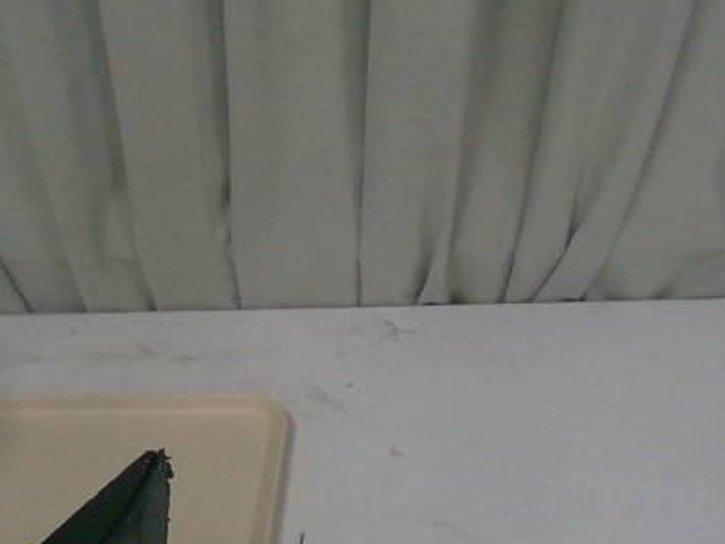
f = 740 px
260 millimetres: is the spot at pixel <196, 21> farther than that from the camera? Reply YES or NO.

YES.

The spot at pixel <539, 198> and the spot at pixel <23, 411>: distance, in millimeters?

406 millimetres.

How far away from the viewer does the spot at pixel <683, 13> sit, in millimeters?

475 millimetres.

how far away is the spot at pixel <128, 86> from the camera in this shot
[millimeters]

497 millimetres.

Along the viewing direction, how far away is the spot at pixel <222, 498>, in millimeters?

446 millimetres.

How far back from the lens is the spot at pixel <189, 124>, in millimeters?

517 millimetres.

